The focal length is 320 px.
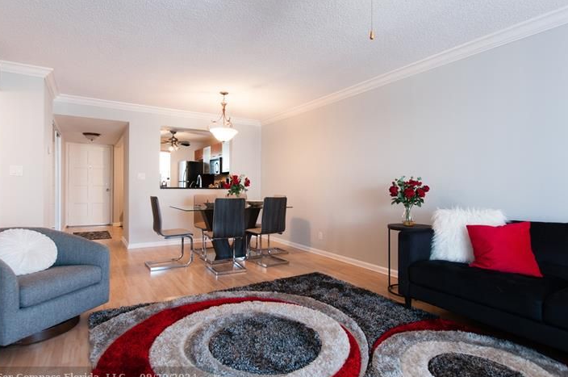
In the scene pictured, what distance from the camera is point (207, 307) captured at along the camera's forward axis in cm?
271

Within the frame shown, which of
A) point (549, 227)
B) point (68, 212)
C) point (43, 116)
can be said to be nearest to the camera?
point (549, 227)

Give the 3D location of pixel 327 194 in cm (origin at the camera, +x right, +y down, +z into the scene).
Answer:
(66, 10, 491)

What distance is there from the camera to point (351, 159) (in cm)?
449

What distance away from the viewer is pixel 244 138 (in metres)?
6.49

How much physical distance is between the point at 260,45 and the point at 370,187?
2.19 meters

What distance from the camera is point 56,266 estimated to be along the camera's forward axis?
249 centimetres

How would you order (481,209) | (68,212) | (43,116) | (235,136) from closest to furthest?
(481,209) → (43,116) → (235,136) → (68,212)

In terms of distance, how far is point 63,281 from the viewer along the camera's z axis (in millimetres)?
2170

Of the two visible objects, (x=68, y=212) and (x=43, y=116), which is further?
(x=68, y=212)

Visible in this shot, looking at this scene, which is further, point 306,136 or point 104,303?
point 306,136

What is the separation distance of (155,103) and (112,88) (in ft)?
2.91

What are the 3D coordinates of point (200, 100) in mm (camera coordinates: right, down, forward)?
(-1319, -1387, 5014)

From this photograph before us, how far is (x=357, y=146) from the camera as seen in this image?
14.4 feet

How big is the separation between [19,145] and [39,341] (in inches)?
95.0

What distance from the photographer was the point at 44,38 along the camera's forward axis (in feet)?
9.48

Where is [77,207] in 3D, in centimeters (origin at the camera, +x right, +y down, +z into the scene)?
(-533, 50, 813)

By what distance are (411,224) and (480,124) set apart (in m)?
1.15

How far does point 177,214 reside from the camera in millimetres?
5890

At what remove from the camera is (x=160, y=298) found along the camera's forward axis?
9.69 feet

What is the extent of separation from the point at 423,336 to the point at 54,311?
2.51 meters

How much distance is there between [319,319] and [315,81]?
2929 millimetres
